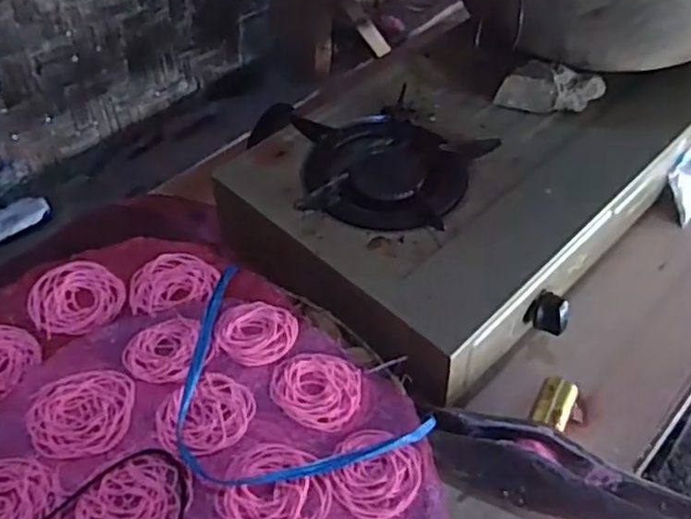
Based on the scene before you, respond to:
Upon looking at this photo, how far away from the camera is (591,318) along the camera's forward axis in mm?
766

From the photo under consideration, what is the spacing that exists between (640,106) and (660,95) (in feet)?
0.11

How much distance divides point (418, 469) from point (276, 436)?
117 mm

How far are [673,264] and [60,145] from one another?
857mm

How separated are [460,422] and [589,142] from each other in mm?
371

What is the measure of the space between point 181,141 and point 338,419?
27.41 inches

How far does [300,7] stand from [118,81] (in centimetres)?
34.3

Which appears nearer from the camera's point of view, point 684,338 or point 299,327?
point 299,327

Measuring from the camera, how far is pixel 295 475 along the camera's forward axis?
525 millimetres

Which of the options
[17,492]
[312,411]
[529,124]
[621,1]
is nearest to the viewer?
[17,492]

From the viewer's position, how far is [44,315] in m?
0.62

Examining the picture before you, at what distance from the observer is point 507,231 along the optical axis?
2.291 ft

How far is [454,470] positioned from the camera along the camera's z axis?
0.61 meters

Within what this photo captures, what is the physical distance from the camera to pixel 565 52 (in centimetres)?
79.2

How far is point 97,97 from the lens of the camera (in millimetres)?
1020

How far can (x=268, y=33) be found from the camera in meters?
1.21

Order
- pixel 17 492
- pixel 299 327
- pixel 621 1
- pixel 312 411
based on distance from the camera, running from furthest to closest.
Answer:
pixel 621 1, pixel 299 327, pixel 312 411, pixel 17 492

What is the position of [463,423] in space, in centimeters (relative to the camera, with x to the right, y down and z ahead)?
(11.0, 15.2, 63.1)

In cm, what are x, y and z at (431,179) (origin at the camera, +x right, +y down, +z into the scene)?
(9.5, -8.8, 74.6)

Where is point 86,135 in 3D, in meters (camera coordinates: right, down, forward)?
(-0.389, -0.187, 1.033)

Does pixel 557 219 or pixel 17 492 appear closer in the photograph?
pixel 17 492

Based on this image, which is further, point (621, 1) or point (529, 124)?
point (529, 124)

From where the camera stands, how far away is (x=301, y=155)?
0.77m
